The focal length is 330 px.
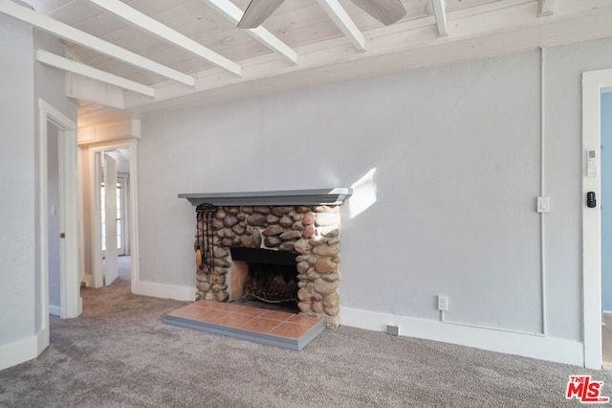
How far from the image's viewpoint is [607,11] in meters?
2.02

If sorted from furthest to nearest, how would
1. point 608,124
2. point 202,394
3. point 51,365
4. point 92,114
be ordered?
1. point 92,114
2. point 608,124
3. point 51,365
4. point 202,394

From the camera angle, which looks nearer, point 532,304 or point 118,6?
point 118,6

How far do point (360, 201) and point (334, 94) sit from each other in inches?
41.4

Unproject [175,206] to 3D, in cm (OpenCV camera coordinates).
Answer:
(-161, 3, 410)

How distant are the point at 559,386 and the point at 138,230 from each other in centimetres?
448

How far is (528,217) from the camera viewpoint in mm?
2514

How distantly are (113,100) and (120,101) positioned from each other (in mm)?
82

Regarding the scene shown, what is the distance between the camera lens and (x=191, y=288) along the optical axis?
3969 millimetres

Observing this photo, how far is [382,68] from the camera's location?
288 cm

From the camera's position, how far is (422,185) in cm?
284

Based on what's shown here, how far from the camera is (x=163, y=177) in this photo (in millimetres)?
4188

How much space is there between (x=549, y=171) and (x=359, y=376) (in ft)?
6.61

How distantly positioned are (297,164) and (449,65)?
1.59m

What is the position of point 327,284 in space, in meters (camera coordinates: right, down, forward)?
(0.20, 0.74, 3.07)

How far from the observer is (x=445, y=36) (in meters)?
2.38

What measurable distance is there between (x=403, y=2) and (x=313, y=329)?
261cm

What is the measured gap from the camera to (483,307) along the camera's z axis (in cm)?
264

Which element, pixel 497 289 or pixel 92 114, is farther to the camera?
pixel 92 114

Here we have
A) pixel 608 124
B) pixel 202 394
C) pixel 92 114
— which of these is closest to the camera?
pixel 202 394

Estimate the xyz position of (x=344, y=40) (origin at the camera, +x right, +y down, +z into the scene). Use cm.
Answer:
(32, -133, 271)

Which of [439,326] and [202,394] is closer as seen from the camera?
[202,394]

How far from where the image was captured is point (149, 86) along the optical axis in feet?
11.9
